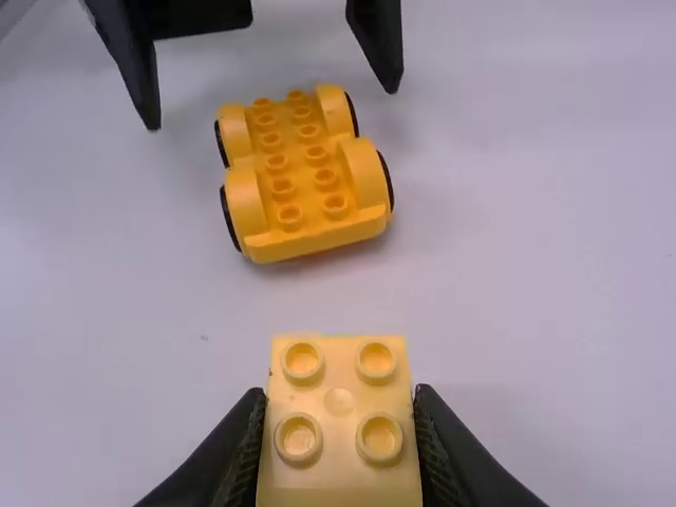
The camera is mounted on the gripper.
[INFO] the black wheel @ column 224, row 200 left or right of hand: Left.
[INFO] distance camera to the black wheel @ column 224, row 200: 0.148 m.
[INFO] distance from camera to the paler yellow block @ column 339, row 437: 0.084 m.
